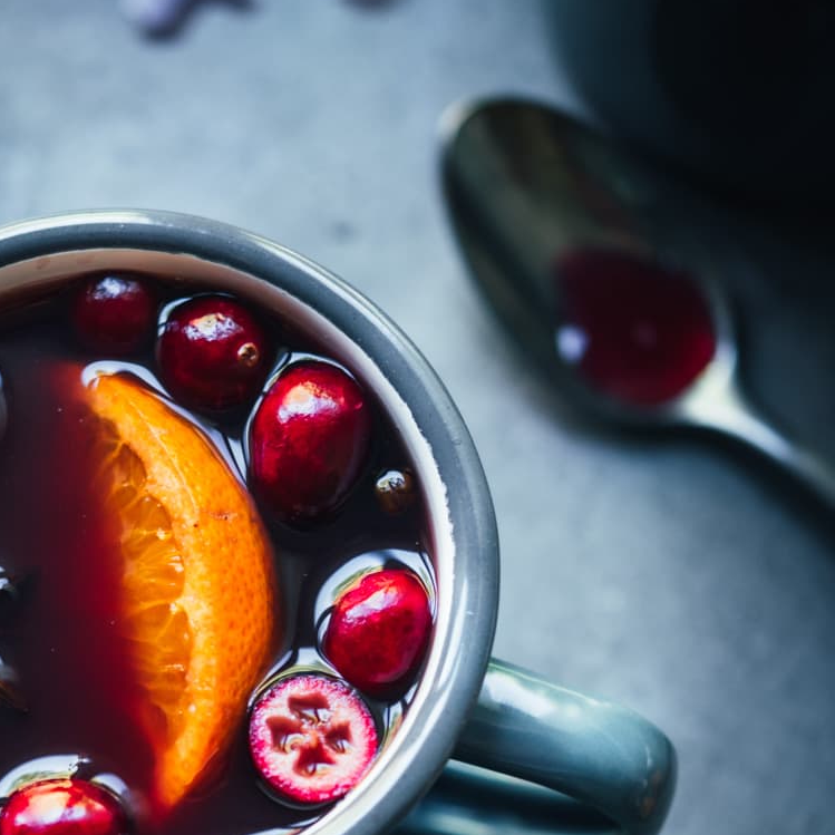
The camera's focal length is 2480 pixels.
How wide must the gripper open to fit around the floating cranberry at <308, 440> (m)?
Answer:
0.015
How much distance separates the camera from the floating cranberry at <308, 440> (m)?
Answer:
0.298
